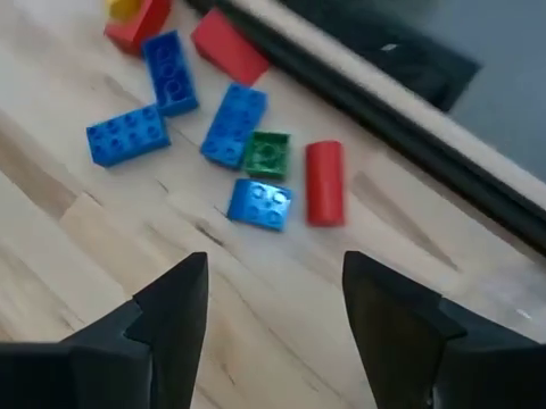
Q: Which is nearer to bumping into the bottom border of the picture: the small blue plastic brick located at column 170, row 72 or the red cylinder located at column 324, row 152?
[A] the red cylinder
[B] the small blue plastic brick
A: [A]
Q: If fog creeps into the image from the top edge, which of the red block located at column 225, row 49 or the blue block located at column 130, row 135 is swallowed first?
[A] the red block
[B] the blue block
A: [A]
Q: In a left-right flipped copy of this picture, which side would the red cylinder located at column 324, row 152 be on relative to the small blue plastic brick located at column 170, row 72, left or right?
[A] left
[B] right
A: [A]
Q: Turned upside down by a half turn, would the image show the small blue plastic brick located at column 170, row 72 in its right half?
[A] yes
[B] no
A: [A]
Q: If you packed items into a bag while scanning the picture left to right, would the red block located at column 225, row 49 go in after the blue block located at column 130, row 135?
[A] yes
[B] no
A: [A]
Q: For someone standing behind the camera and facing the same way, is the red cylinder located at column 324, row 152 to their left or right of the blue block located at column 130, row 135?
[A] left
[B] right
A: [B]
